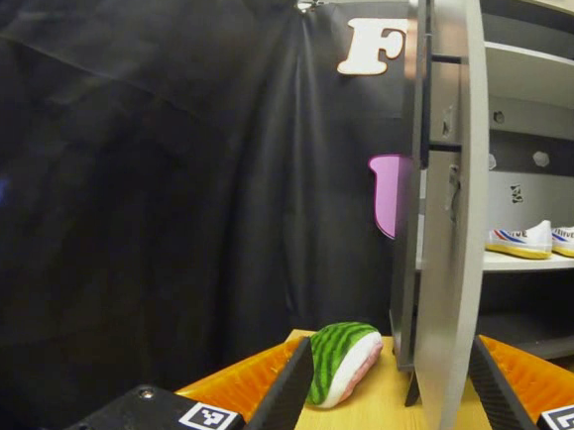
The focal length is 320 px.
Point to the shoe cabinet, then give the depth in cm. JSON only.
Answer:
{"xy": [543, 167], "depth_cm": 58.3}

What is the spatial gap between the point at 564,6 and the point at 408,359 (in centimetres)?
86.8

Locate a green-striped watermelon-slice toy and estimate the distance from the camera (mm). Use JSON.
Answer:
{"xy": [342, 361], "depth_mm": 516}

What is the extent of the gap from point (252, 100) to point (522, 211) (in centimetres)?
75.3

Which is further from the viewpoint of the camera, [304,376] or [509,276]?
[509,276]

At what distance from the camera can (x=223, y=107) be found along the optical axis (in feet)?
2.218

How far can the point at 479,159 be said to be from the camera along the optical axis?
184mm

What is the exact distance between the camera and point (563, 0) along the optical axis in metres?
0.330

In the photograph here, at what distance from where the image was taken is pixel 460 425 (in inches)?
13.77

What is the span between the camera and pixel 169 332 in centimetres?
54.2

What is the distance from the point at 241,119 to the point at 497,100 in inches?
25.12

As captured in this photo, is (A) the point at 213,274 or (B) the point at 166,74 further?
(A) the point at 213,274

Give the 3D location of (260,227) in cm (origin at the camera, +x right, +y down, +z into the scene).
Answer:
(-7.7, 3.9, 89.5)

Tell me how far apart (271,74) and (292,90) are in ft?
0.411

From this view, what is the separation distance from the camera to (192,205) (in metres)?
0.624

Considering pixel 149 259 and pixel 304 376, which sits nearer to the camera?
pixel 304 376

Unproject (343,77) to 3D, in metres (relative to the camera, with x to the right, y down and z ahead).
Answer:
(0.158, -0.517, 0.972)

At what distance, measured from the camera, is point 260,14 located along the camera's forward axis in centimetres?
72.3

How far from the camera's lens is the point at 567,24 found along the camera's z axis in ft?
1.224
